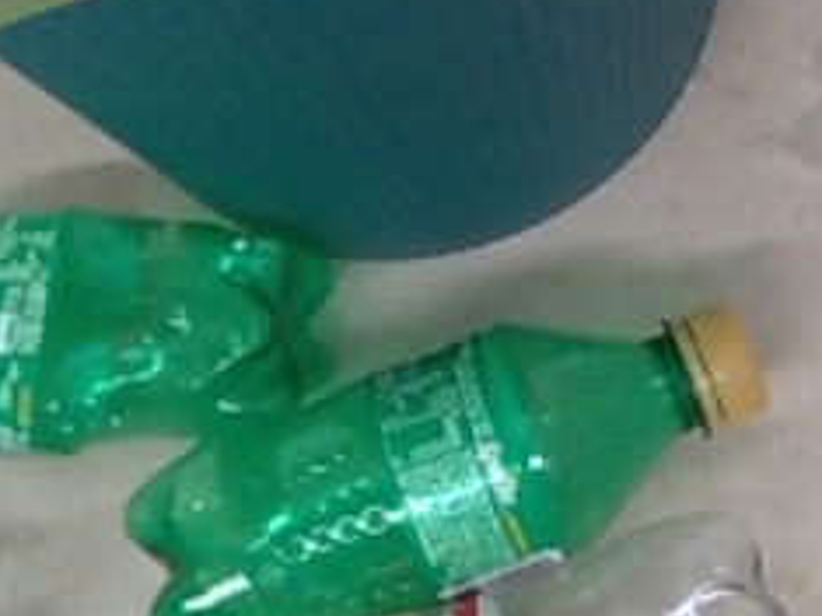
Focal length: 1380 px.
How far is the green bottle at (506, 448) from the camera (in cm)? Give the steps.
Real size ~ 15.3 cm
Opposite edges: (167, 586), (751, 349)
Size in pixels = sqrt((751 - 167)**2 + (586 - 349)**2) = 630 px
Depth = focal length * real size / size in pixels = 1380 * 15.3 / 630 = 33.5 cm
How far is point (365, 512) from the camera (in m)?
0.325
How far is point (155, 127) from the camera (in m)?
0.301
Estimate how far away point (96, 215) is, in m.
0.392
